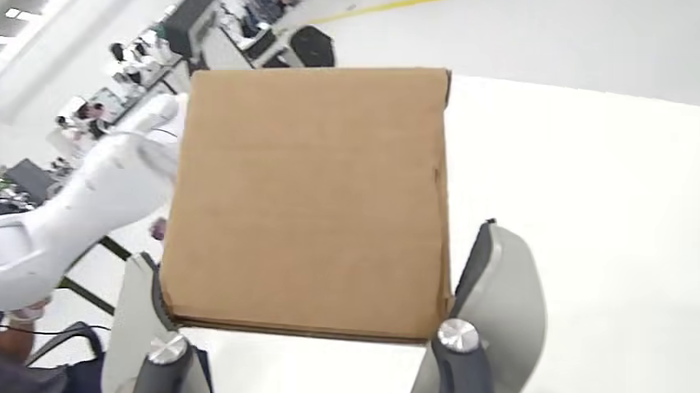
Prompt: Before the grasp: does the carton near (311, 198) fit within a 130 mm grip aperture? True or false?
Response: true

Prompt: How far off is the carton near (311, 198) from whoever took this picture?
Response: 112 mm

